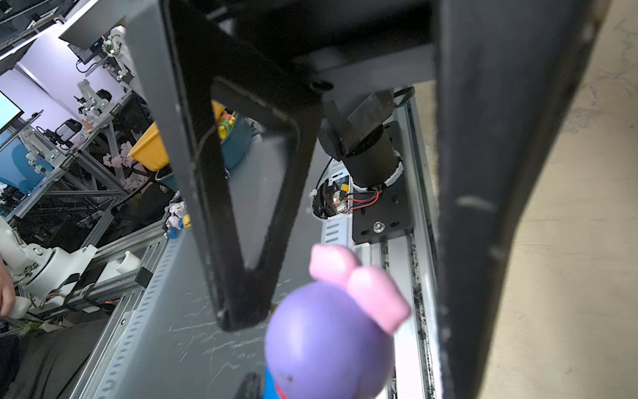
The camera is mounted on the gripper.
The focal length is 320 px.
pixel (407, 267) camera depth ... 33 centimeters
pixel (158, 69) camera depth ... 8 centimeters
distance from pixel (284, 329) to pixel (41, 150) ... 334 centimeters
